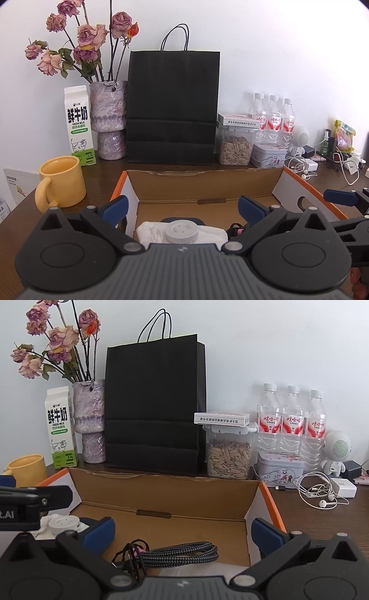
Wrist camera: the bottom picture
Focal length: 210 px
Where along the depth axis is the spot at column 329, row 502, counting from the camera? The distance between the lens and the spot at column 329, row 502 is 343 millimetres.
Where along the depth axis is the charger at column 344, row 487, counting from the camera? The distance between the lens and the charger at column 344, row 487 is 354 millimetres.
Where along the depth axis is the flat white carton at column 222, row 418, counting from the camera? The distance between the lens and the flat white carton at column 222, row 418 is 391 millimetres.
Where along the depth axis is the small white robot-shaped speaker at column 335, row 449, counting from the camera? The distance between the lens and the small white robot-shaped speaker at column 335, row 449 is 428 millimetres.
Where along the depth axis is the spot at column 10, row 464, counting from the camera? The distance between the lens and the spot at column 10, row 464 is 350 millimetres.
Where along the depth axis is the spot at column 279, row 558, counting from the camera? The distance between the lens and the spot at column 279, row 558 is 64 millimetres.
